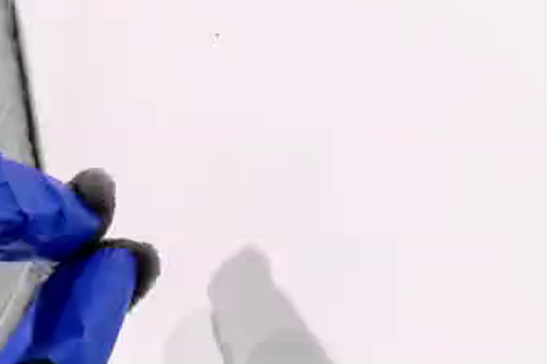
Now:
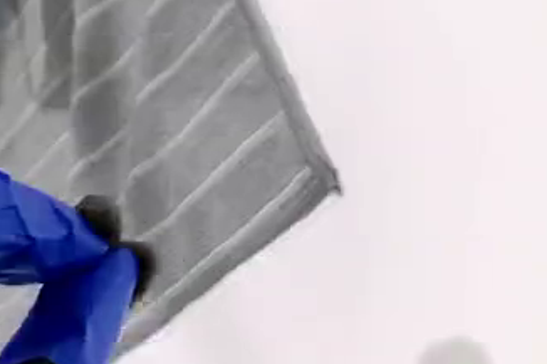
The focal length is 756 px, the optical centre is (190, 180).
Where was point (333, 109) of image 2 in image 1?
[51, 146]
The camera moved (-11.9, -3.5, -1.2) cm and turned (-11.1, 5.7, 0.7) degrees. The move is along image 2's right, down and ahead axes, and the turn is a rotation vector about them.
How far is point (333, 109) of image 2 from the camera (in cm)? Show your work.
Match in image 1: (51, 146)
Lens distortion: small
Corrected for the turn = (51, 146) rotated by (11.1, -5.7, -0.7) degrees = (-35, -4)
Parallax in x = -35 - 333 = -368 px
Pixels from centre = -35 - 190 = -225 px
Depth = (focal length * move right - pixels from centre * move ahead) / parallax = (756 * (-11.9) - (-225) * (-1.2)) / (-368) = (-8996.4 - 270) / (-368) = -9266.4 / (-368) = 25.2 cm
